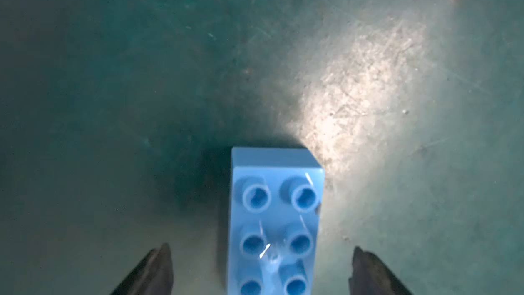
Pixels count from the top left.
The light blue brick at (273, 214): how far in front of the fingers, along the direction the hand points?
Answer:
0.3 inches
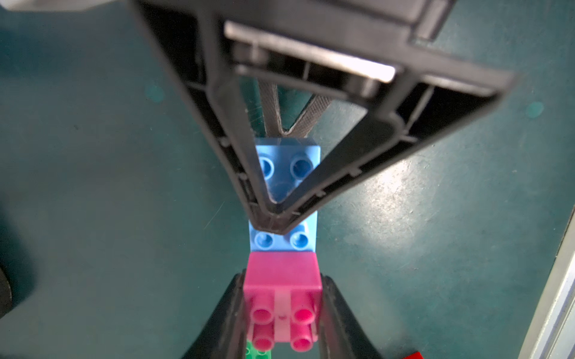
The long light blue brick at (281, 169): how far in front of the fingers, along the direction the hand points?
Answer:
0.7 inches
